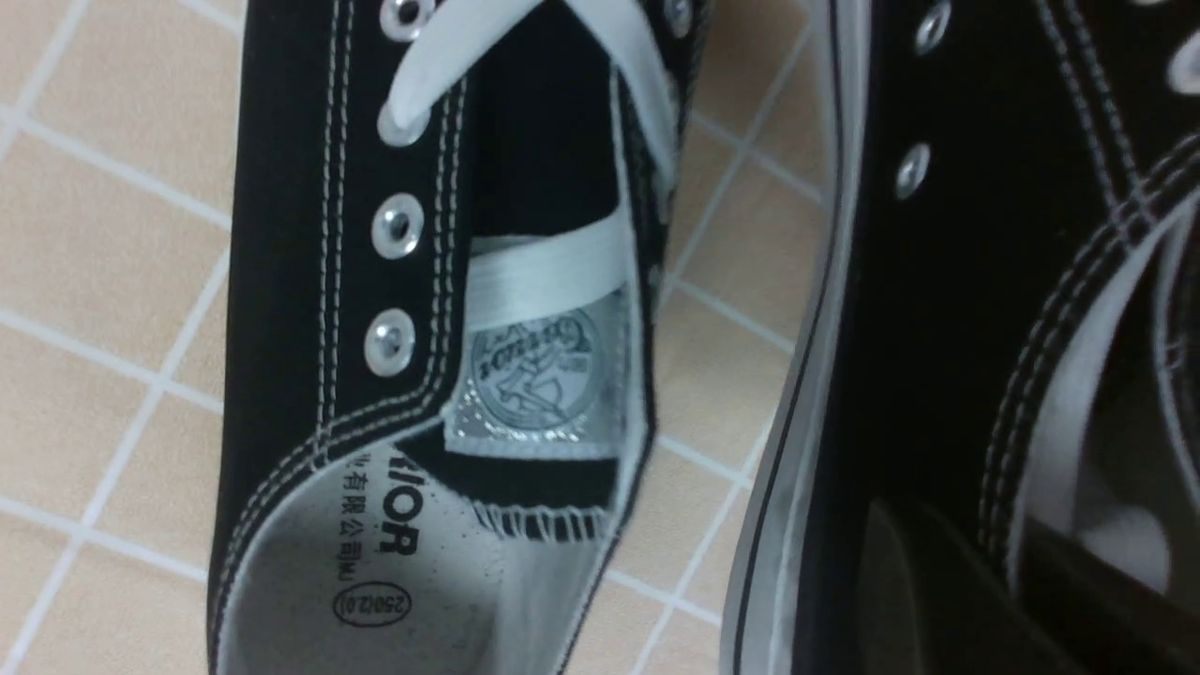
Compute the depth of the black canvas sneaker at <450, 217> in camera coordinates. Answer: 12.8 cm
